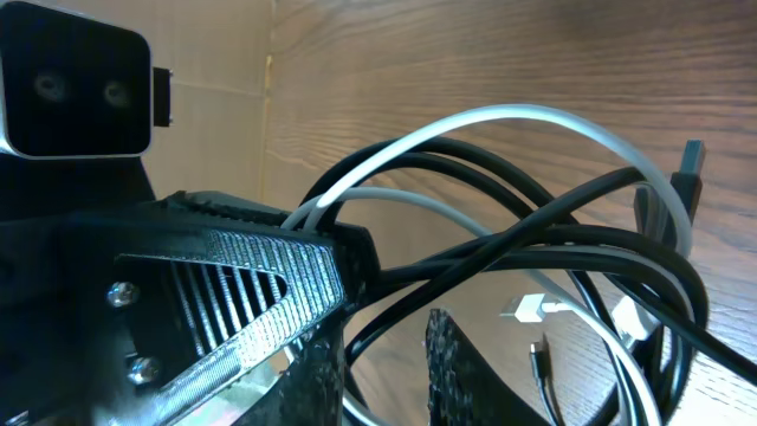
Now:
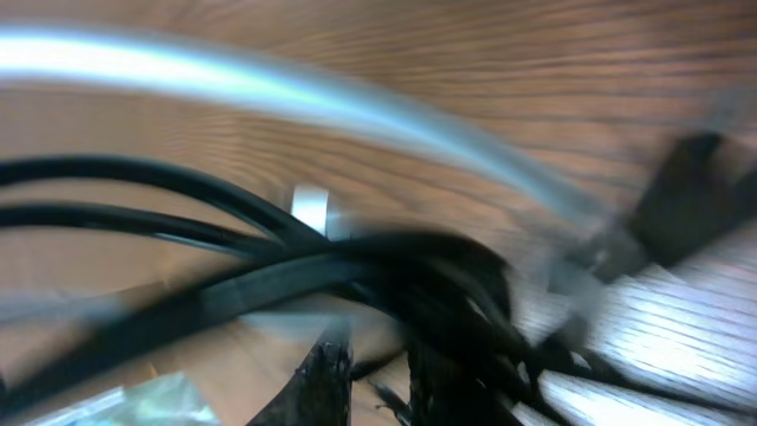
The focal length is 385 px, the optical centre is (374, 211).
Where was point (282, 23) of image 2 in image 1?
[416, 44]
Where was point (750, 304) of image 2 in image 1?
out of view
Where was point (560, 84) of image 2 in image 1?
[699, 120]
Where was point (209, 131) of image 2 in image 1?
[327, 133]
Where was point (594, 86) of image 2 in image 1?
[737, 125]
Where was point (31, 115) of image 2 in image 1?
[179, 106]
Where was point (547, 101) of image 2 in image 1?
[683, 134]
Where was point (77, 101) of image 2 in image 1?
[214, 97]
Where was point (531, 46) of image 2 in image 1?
[673, 84]
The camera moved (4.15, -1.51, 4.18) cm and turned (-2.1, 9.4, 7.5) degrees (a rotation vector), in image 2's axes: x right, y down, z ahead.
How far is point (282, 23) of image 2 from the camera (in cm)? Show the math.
Match in image 1: (416, 44)
Lens distortion: small
Without the rotation = (416, 44) rotated by (2.1, -9.4, -7.5) degrees = (330, 27)
Disparity in x = 330 - 282 = 48 px
Pixels from centre = 330 - 374 = -44 px
Depth = (focal length × move right - pixels from centre × move ahead) / disparity = (385 × 4.15 - (-44) × 4.18) / 48 = (1597.75 - (-183.92)) / 48 = 1781.67 / 48 = 37.1 cm
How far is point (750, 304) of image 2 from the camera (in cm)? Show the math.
Match in image 1: out of view, so can't triangulate
Estimated depth ≈ 15.0 cm
